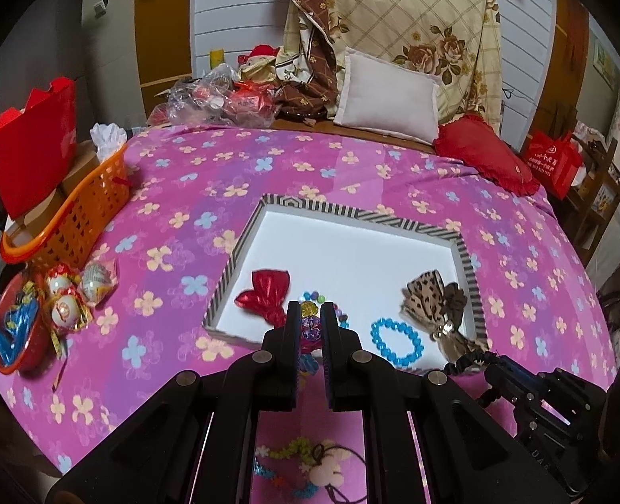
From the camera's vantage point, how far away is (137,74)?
0.79 metres

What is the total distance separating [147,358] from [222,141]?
0.56 metres

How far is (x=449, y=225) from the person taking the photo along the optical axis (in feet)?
1.39

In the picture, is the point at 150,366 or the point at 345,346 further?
the point at 150,366

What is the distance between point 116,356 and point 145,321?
2.59 inches

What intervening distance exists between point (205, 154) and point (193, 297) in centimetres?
40.1

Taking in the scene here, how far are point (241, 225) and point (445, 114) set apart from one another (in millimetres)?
981

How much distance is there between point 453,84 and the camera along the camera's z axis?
73.5cm

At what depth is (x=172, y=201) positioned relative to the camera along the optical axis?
0.41 meters

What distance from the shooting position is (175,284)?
0.30 meters

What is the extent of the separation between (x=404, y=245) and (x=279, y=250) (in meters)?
0.20

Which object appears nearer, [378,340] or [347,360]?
[347,360]

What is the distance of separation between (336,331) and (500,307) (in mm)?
373

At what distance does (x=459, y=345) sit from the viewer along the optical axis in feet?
0.78

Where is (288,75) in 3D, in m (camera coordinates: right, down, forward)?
(-0.078, -0.642, 0.725)

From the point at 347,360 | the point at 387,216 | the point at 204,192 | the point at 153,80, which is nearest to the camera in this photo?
the point at 347,360

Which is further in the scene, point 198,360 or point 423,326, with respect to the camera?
point 423,326

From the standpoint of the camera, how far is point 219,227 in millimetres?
370

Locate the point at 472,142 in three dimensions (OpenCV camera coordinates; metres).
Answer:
(0.569, -0.385, 0.663)

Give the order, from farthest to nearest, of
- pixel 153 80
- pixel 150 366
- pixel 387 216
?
pixel 153 80 > pixel 387 216 > pixel 150 366

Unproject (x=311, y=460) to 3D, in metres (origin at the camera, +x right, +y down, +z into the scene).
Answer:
(0.002, 0.203, 0.176)

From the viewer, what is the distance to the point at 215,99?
28.45 inches

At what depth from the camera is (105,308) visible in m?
0.25
